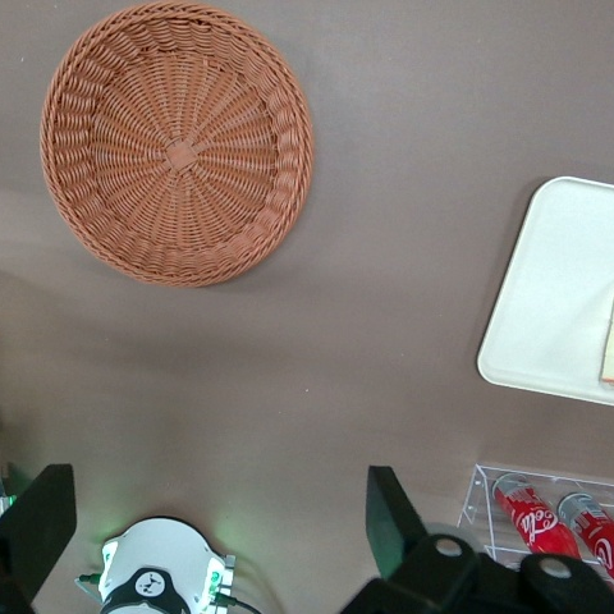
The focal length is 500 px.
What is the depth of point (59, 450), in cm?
71.6
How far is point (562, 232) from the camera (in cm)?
58.5
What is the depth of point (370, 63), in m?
0.542
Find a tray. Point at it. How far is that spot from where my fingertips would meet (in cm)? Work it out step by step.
Where the fingertips would meet: at (225, 472), depth ≈ 16.3 cm
Tray: at (566, 294), depth ≈ 60.8 cm
Ahead = object depth − fingertip depth = 60.8 − 16.3 = 44.5 cm
Right of the fingertips ≈ 38.7 cm
Down from the fingertips ≈ -7.6 cm
Distance = √(ahead² + right² + down²) = √(44.5² + 38.7² + (-7.6)²) = 59.5 cm
